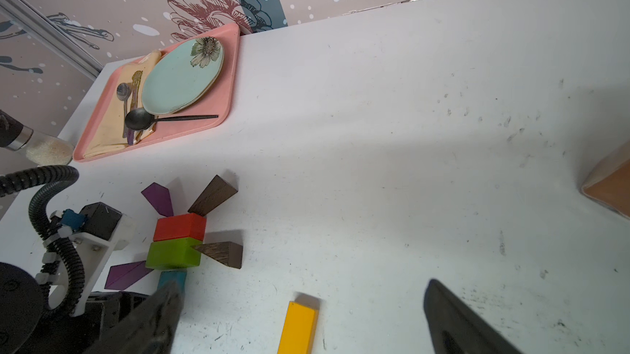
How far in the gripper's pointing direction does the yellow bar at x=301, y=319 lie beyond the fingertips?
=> Something like 3.3 in.
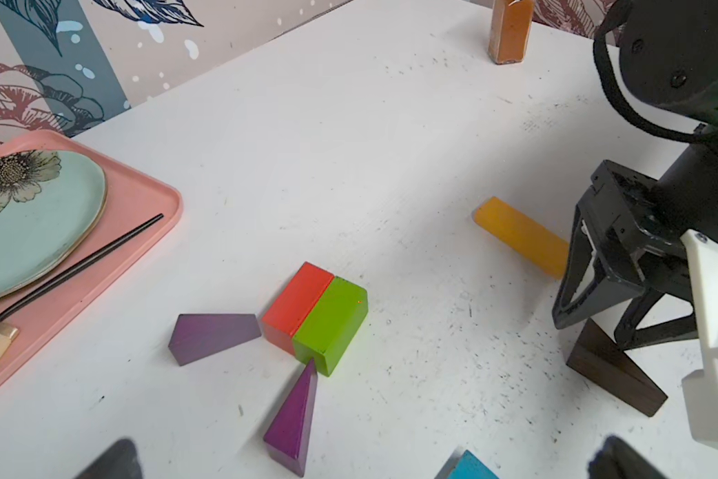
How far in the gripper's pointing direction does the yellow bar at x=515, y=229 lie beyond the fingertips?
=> Something like 11.8 in.
